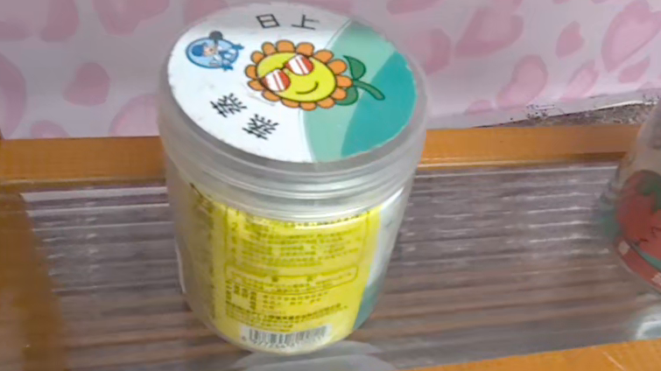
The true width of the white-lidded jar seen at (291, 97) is 6.9 cm.
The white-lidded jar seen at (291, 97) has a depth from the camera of 16.9 cm.
